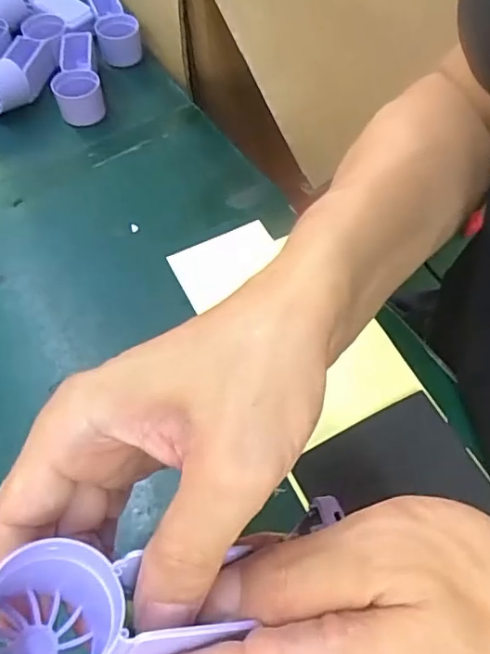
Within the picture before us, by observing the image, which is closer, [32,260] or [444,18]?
[32,260]

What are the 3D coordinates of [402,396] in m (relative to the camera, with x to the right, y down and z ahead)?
(0.102, 0.045, 0.355)

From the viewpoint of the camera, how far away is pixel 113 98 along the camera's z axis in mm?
499

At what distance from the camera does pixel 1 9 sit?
1.784 feet

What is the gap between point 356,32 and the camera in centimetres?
52.0

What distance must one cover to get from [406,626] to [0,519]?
128mm

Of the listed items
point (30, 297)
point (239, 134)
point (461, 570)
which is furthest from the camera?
point (239, 134)

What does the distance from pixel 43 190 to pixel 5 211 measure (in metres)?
0.03

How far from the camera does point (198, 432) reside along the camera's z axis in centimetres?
16.7

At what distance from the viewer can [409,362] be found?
358mm

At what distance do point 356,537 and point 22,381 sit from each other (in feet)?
0.86

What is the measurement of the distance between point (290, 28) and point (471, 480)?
0.41 metres

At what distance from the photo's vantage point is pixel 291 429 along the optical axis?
0.552 ft

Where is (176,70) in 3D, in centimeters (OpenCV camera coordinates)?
(-7.1, -26.7, 55.3)

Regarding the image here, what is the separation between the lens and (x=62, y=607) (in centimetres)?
18.7

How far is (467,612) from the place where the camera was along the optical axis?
15.9 centimetres

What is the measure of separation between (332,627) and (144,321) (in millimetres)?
261

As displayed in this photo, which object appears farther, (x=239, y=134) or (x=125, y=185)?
(x=239, y=134)

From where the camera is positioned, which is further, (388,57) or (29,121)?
(388,57)

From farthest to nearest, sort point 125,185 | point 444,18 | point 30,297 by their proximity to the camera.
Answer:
point 444,18 > point 125,185 > point 30,297

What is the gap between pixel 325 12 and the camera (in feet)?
1.61

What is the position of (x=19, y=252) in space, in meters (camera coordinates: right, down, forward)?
(-0.171, -0.057, 0.414)

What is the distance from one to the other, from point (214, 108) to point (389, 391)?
38.3 cm
